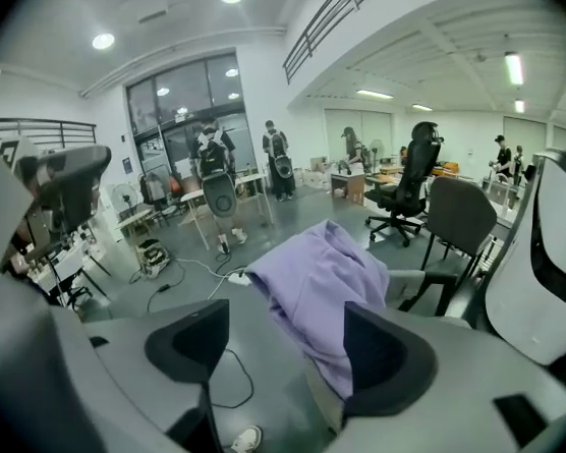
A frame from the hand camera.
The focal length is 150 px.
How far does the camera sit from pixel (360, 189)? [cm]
295.2

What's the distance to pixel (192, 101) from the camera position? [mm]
3809

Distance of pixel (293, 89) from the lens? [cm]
348.4

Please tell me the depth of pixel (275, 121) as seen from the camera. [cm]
450.6

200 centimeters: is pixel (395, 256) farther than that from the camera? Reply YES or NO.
NO

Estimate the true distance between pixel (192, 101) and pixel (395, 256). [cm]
648.1

